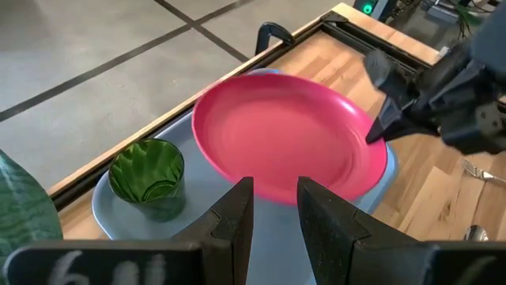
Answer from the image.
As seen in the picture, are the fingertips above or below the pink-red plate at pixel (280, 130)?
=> below
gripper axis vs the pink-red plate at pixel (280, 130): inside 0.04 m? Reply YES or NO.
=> NO
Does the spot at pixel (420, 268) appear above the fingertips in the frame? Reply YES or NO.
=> NO
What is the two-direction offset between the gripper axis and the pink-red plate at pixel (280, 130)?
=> right by 0.025 m and down by 0.048 m
